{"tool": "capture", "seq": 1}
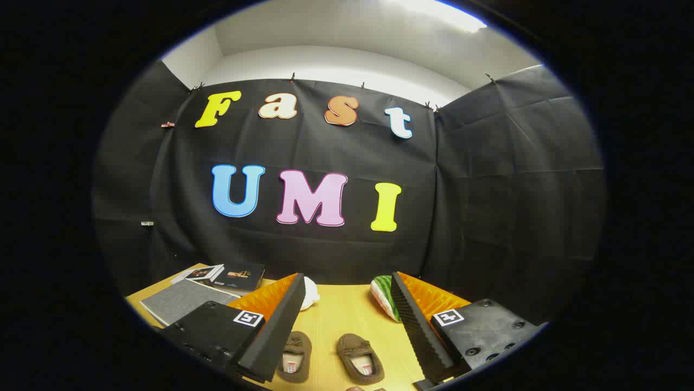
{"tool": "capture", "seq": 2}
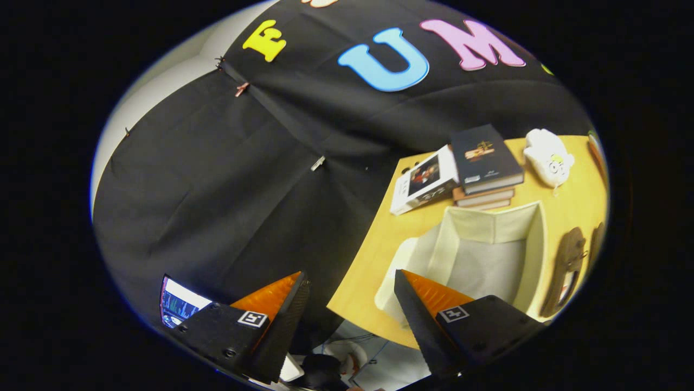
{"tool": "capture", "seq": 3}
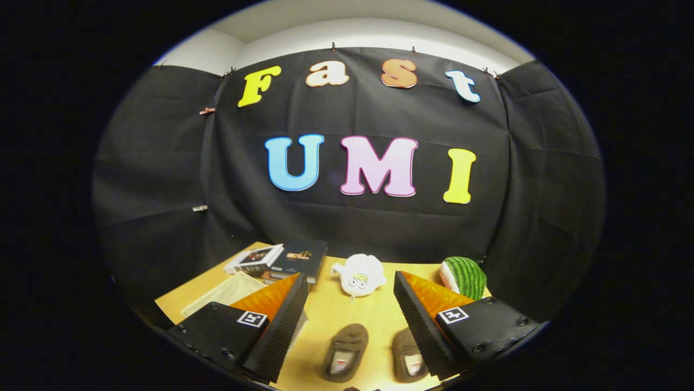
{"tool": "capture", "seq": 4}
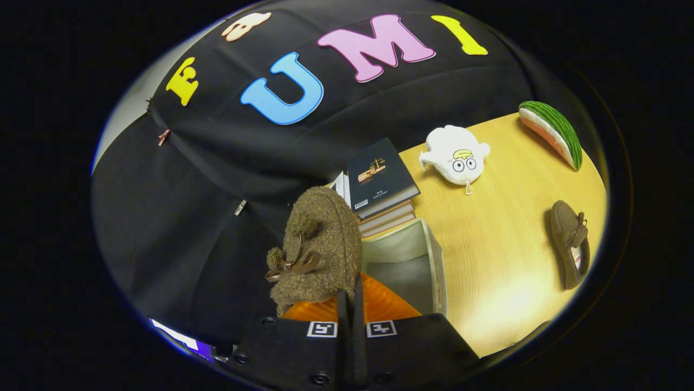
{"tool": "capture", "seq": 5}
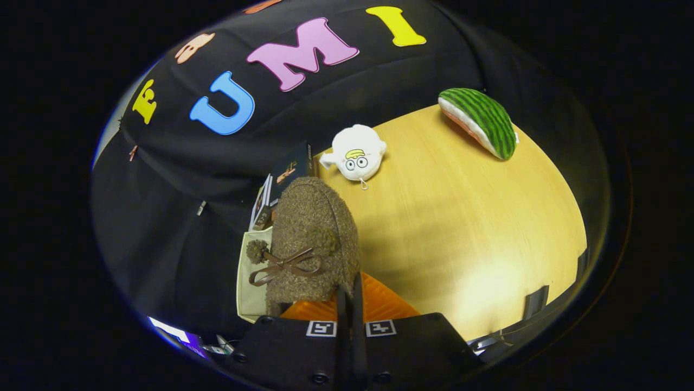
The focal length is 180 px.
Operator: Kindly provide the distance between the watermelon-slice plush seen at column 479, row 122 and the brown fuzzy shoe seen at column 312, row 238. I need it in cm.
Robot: 43
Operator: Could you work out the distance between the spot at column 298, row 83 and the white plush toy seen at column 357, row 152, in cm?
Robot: 44
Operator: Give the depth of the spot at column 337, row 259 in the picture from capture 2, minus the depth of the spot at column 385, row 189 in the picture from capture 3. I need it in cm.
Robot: 19
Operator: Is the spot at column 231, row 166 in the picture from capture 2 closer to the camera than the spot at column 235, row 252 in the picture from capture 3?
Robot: yes
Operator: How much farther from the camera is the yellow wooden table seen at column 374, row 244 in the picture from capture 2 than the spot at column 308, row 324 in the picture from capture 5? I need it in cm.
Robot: 58
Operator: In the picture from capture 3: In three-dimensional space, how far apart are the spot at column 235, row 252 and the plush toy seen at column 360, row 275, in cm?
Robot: 93
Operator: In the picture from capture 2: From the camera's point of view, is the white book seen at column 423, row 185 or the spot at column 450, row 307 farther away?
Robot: white book seen at column 423, row 185
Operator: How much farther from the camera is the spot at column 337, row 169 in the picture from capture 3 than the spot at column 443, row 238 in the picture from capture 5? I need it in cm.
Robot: 50
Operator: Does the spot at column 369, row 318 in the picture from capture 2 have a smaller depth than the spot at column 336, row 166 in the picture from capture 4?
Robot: yes
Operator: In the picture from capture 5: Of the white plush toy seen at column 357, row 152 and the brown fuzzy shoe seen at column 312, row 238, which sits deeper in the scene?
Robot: white plush toy
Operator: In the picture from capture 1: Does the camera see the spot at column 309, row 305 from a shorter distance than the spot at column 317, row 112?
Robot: yes
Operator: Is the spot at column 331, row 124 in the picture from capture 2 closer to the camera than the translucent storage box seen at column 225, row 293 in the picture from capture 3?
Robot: no
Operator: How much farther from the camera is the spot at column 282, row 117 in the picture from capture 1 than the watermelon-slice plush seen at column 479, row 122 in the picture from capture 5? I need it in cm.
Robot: 58
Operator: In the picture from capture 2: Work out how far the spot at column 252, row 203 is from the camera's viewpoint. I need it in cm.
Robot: 74
